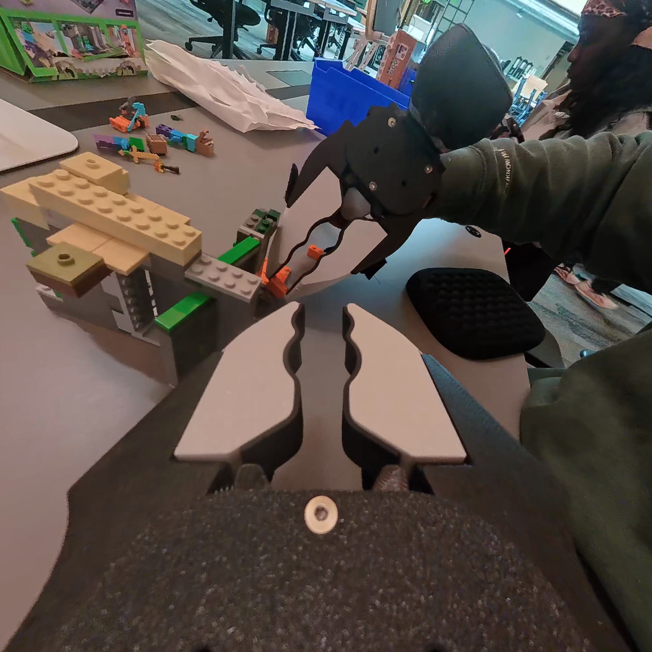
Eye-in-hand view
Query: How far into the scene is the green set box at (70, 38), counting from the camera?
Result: Estimated at 33.7 cm.
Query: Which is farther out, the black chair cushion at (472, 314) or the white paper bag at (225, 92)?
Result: The white paper bag sits farther back.
